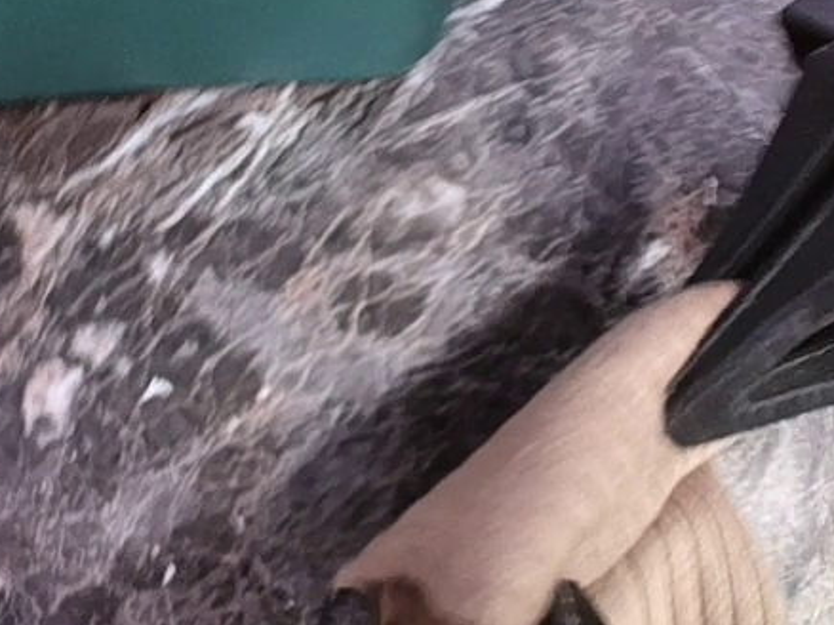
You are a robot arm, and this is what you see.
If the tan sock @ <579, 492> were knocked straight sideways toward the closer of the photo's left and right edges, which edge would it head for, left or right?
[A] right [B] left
A
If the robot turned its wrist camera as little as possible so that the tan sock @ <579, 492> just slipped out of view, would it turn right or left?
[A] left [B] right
A
